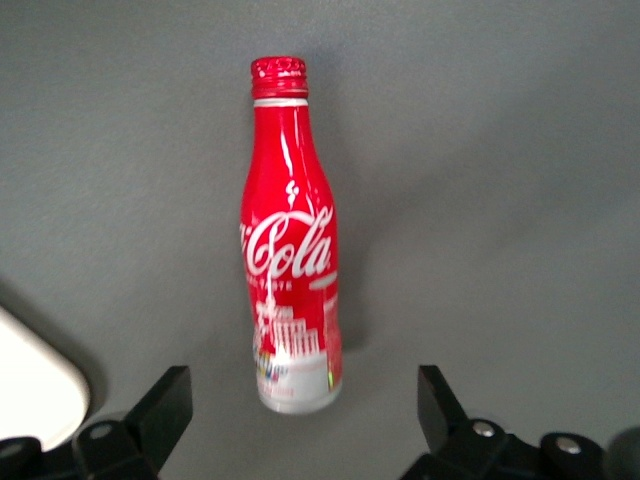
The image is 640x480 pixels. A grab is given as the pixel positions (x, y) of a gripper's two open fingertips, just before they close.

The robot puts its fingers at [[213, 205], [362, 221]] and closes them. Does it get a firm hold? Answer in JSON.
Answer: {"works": true}

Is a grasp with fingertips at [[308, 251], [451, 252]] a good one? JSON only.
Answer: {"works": false, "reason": "finger_hits_object"}

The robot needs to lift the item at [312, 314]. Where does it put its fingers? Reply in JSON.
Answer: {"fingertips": [[225, 243], [352, 235]]}

